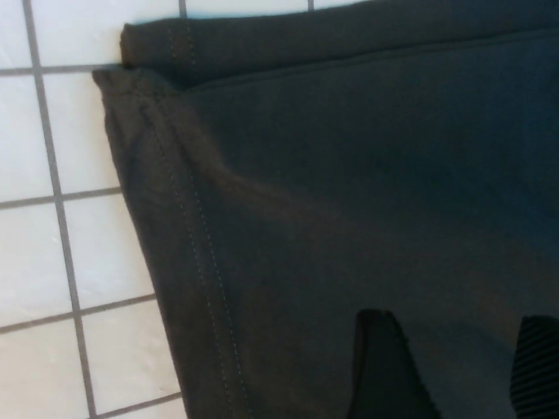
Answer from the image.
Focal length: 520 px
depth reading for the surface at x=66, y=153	161 mm.
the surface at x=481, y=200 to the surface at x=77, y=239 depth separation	56 mm.
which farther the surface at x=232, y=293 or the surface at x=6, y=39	The surface at x=232, y=293.
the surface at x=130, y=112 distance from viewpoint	167 mm.
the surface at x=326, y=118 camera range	193 mm.
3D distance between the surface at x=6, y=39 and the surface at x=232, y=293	107 mm.
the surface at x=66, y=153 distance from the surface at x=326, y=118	90 mm.
